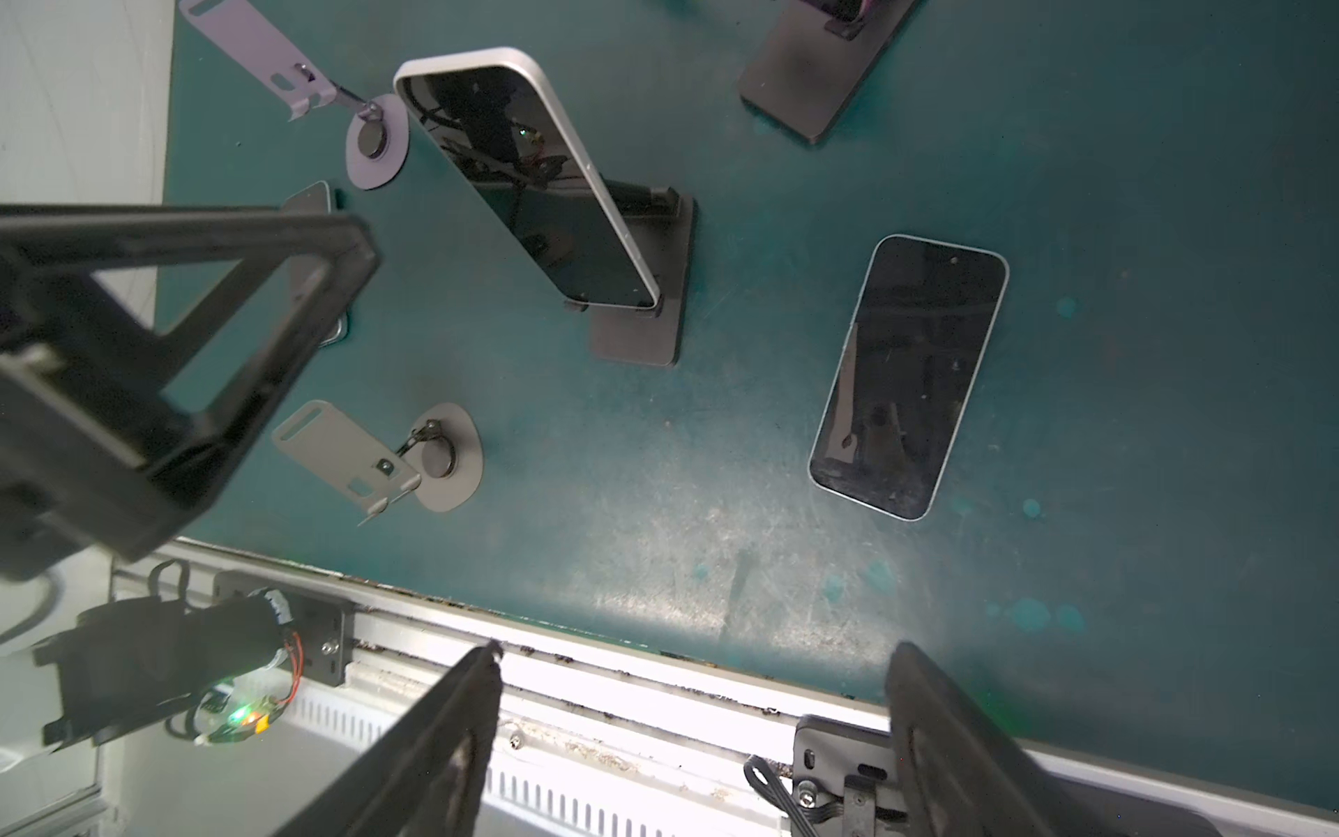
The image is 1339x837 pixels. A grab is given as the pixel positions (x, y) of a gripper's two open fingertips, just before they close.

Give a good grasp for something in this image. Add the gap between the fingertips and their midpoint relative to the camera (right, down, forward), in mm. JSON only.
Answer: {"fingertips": [[471, 202], [539, 48]], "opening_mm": 68, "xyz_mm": [-83, -113, 205]}

